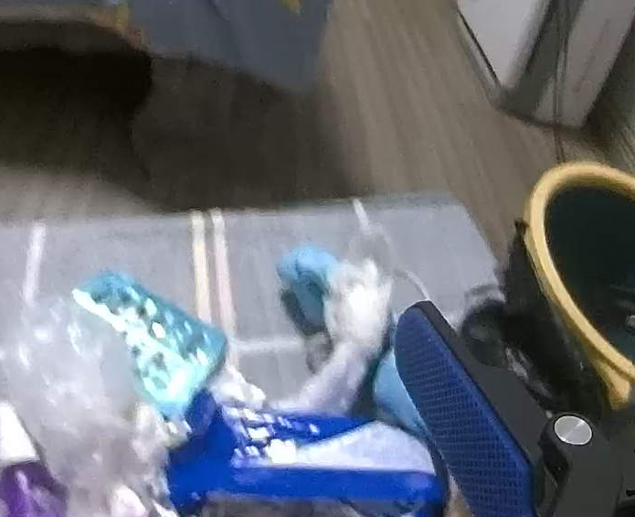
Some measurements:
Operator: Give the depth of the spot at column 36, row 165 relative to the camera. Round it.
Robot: Its depth is about 28 in.
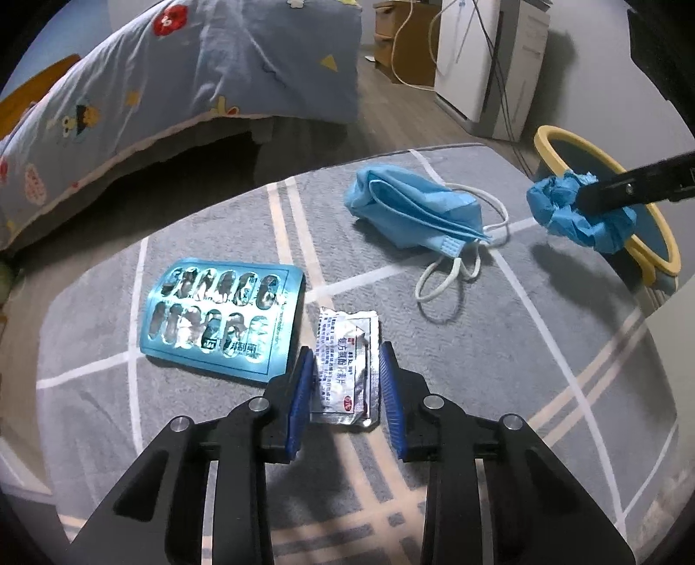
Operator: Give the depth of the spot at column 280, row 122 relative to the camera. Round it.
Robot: Its depth is about 17 in.
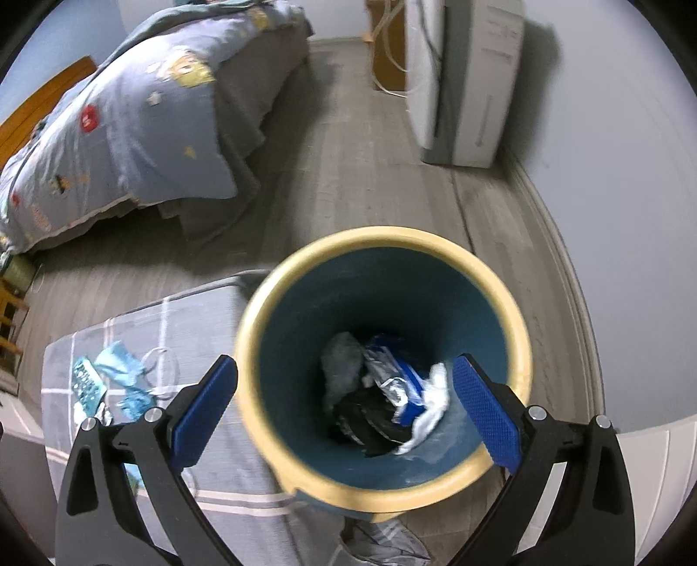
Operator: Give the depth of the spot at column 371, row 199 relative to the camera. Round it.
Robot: Its depth is about 26 in.
